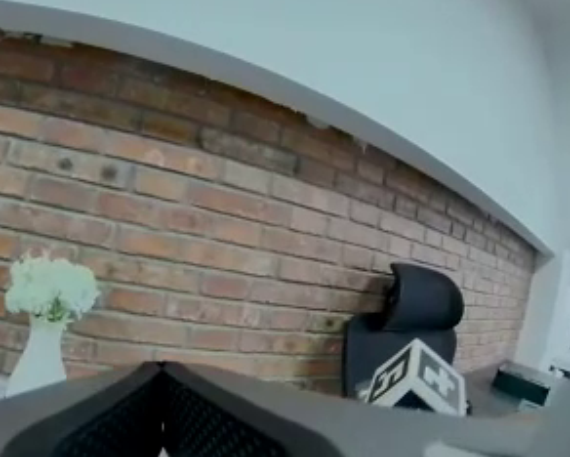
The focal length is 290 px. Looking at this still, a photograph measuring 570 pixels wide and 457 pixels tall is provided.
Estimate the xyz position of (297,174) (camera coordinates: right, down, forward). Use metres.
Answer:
(0.032, -0.123, 0.704)

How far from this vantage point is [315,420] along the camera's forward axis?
0.073 meters

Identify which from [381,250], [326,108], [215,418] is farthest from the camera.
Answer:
[381,250]

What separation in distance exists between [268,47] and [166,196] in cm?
33.4

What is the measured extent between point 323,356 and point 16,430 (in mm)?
819

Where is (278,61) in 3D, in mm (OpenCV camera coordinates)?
(5, -295, 502)

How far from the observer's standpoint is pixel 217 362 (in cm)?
61.7

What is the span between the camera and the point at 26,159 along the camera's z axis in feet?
1.225

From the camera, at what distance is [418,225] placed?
987mm

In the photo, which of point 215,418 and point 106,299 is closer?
point 215,418

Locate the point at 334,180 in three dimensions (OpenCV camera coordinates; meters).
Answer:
(0.125, -0.116, 0.770)

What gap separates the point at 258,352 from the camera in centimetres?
67.5

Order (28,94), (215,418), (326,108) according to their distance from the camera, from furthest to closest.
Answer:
(326,108), (28,94), (215,418)

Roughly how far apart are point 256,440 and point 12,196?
22.04 inches

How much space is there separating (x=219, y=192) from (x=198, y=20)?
1.070ft

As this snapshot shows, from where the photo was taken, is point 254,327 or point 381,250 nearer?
point 254,327

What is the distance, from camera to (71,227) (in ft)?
1.411

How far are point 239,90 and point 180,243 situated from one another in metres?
0.352

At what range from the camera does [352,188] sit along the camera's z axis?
80.7 centimetres

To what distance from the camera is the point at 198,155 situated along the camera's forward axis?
56.3 centimetres

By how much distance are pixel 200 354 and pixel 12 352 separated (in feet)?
1.272

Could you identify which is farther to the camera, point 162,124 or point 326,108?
point 326,108

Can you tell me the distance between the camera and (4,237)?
14.09 inches
